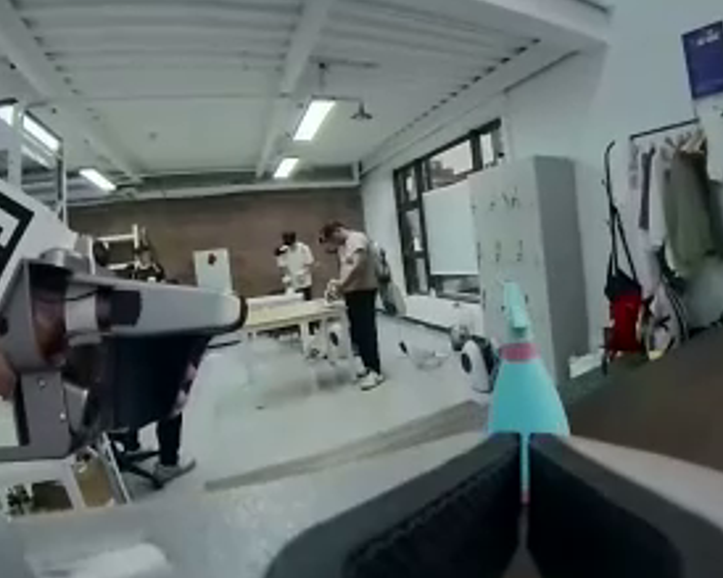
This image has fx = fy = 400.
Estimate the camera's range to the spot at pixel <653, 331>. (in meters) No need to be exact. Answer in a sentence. From where the picture was taken, the spot at pixel <653, 331> is about 1.80 m away.
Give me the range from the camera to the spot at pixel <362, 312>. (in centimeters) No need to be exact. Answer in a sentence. The spot at pixel <362, 312> has a depth from the camera of 374 cm.
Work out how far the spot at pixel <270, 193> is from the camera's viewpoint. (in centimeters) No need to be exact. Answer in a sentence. The spot at pixel <270, 193> lies at roughly 623 cm from the camera.
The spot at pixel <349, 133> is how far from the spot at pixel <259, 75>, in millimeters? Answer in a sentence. The spot at pixel <259, 75> and the spot at pixel <349, 133> are 1923 mm apart.
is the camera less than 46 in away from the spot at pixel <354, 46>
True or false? false
